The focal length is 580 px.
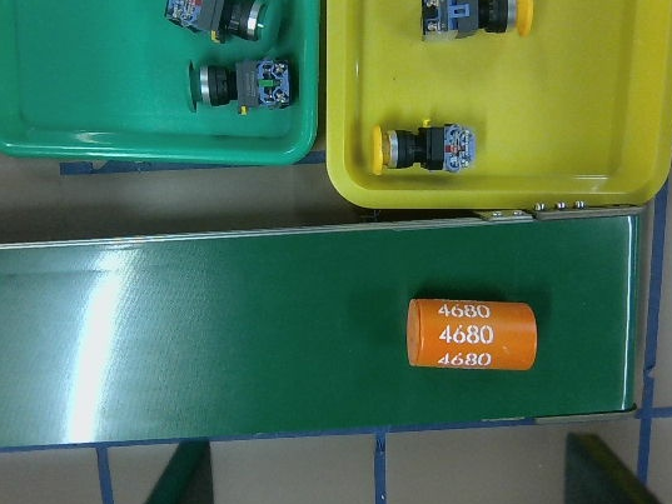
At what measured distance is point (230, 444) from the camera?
51.7 cm

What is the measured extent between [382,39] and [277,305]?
0.222 metres

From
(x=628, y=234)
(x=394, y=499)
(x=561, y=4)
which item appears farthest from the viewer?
(x=394, y=499)

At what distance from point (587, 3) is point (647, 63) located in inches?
2.60

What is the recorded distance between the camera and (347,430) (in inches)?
20.22

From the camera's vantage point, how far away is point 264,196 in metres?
0.474

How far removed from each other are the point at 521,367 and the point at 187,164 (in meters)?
0.298

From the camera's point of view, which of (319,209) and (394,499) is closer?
(319,209)

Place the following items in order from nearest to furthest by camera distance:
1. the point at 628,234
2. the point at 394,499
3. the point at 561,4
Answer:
the point at 628,234
the point at 561,4
the point at 394,499

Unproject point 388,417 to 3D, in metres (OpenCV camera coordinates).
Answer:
(0.039, 0.123, 0.435)

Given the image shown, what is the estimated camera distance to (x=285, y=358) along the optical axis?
42.6 centimetres

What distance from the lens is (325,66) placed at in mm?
444

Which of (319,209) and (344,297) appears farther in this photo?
(319,209)

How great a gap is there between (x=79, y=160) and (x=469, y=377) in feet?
1.147

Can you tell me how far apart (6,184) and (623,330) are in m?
0.493

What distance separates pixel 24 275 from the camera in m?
0.412

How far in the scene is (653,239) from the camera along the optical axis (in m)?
0.483

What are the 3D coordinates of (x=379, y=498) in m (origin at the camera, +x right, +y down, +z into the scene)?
(0.040, 0.223, 0.529)

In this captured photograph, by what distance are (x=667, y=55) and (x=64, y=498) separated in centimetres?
62.5

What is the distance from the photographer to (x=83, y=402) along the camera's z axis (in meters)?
0.433

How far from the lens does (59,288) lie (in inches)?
16.32

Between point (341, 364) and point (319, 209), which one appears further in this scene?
point (319, 209)

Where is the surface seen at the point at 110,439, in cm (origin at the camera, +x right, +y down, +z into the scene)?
(-16.8, 14.0, 43.9)
